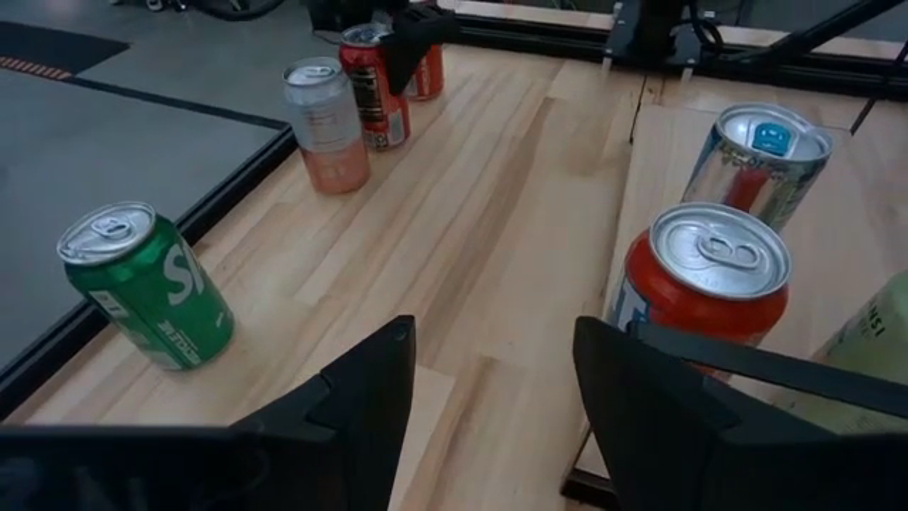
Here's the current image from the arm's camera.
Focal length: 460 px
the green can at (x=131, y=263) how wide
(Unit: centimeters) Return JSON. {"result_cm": 6.4}
